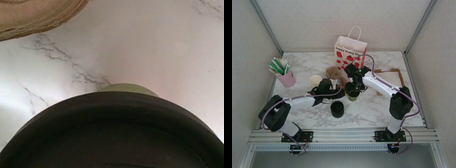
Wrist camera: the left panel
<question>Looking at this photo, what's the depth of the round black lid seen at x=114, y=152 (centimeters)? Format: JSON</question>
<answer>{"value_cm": 7}</answer>
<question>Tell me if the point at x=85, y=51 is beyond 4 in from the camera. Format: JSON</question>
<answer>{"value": true}</answer>
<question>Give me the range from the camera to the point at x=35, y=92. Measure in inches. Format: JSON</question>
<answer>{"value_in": 8}</answer>
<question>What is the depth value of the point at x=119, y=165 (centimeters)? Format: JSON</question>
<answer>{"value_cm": 7}</answer>
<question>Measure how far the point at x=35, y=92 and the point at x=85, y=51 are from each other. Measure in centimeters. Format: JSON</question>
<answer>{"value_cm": 5}</answer>
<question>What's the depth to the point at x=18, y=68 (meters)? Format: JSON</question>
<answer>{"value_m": 0.20}</answer>
